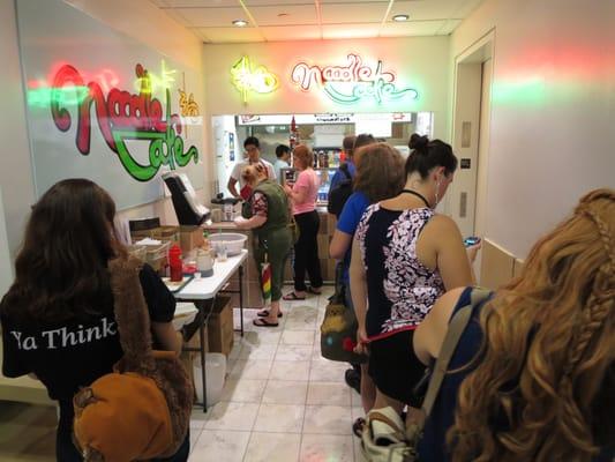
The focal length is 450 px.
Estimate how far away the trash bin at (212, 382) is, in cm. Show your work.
Opposite edges: (210, 352), (208, 405)
True span: about 33.7 cm
Span in pixels = sqrt((210 - 208)^2 + (405 - 352)^2) = 53 px
Distance = focal length * true span / span in pixels = 450 * 33.7 / 53 = 286.1 cm
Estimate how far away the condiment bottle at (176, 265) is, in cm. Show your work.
Opposite edges: (174, 243), (176, 282)
True span: about 23.4 cm
Span in pixels = sqrt((176 - 174)^2 + (282 - 243)^2) = 39 px
Distance = focal length * true span / span in pixels = 450 * 23.4 / 39 = 270.0 cm
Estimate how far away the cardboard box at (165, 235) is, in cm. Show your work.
Opposite edges: (151, 234), (180, 234)
True span: about 20.2 cm
Span in pixels = 180 - 151 = 29 px
Distance = focal length * true span / span in pixels = 450 * 20.2 / 29 = 313.4 cm
